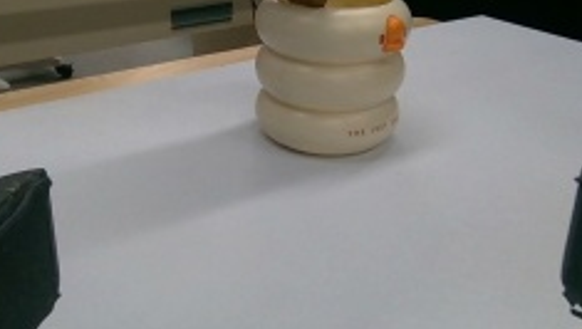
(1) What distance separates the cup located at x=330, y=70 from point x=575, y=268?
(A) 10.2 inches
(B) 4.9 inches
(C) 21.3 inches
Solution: A
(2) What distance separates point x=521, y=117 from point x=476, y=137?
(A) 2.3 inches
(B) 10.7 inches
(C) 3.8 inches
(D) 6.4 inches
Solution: A
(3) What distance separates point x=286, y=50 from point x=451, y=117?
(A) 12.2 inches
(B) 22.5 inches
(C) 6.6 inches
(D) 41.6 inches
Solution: C
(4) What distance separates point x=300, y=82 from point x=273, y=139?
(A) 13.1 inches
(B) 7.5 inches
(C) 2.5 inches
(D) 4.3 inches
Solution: C
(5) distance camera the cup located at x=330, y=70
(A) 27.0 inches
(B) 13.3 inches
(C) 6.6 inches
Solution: B
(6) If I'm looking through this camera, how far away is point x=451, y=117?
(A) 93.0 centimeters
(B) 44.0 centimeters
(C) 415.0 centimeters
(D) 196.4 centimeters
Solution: B
